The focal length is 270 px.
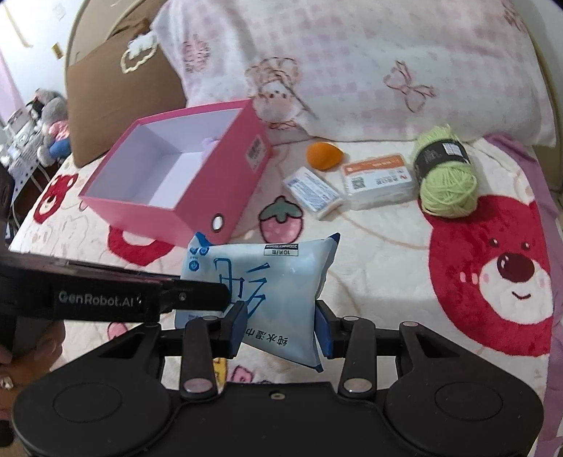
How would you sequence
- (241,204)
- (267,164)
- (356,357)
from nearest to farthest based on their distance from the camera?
(356,357) → (241,204) → (267,164)

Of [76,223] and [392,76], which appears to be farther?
[76,223]

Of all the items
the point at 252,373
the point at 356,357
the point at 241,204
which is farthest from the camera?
the point at 241,204

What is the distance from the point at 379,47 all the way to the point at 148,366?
42.8cm

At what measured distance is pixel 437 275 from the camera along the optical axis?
250 millimetres

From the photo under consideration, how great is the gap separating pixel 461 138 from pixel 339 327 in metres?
0.381

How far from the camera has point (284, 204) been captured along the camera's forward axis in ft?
1.218

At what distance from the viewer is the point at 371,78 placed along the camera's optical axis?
0.328 m

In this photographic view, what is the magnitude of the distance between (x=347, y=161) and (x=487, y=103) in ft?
0.780

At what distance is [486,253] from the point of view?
237mm

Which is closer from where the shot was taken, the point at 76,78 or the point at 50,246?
the point at 50,246

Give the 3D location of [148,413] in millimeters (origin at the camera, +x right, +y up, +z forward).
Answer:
(-28, -38, 41)

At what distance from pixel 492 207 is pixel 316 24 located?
356 mm

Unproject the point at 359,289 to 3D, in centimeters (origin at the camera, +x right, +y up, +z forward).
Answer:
(8.2, -6.4, 27.3)

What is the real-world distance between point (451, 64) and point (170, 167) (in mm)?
532

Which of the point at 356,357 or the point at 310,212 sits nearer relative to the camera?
the point at 356,357

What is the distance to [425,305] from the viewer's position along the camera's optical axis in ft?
0.781

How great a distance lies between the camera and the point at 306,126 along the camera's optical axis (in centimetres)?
40.0

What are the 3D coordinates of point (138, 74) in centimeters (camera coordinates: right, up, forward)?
(-33.9, 37.8, 50.7)

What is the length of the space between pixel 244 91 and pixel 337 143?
0.176 meters

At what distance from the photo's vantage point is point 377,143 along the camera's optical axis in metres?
0.381

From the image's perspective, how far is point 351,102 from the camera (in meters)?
0.360

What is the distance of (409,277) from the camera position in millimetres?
261
